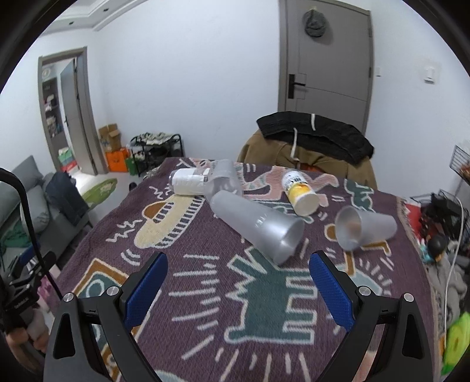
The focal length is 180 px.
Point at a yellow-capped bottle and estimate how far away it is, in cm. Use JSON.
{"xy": [300, 191], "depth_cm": 38.2}
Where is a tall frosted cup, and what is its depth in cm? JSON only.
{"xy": [258, 228], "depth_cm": 29.7}
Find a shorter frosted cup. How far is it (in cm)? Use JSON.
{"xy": [364, 228], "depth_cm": 26.6}
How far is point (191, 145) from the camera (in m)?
1.948
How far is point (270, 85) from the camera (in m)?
1.380
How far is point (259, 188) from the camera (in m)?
0.498
